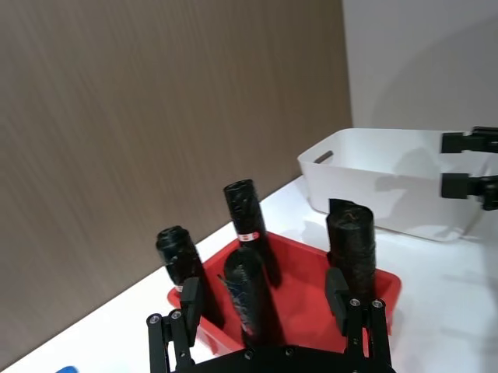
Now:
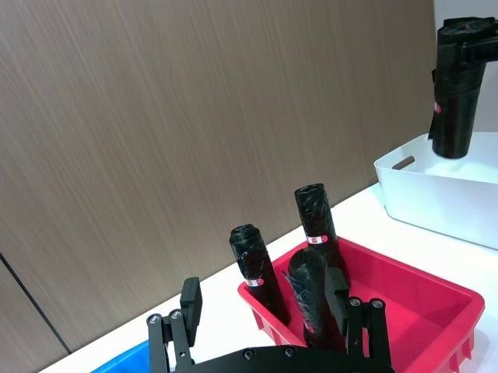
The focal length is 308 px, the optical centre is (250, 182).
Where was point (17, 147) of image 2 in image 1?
out of view
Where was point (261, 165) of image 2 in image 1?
[186, 161]
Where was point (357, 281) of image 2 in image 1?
[288, 275]
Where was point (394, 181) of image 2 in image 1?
[317, 174]
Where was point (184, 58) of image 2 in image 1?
[94, 40]
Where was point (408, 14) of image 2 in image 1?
[323, 16]
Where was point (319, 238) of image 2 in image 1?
[250, 235]
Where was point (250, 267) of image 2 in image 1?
[181, 272]
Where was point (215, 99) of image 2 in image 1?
[133, 89]
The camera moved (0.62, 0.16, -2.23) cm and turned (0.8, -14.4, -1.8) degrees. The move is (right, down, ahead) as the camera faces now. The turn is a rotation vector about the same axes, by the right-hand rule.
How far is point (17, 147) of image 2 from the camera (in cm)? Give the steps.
Match in image 1: out of view, so can't triangulate
Depth: about 43.5 cm
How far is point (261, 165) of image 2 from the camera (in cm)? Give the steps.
Match in image 1: (186, 161)
Lens distortion: small
Without the rotation = (186, 161) rotated by (-0.8, 14.4, 1.8) degrees = (265, 165)
Shift in x = 265 - 261 = 4 px, too small to triangulate
Depth: about 61.6 cm
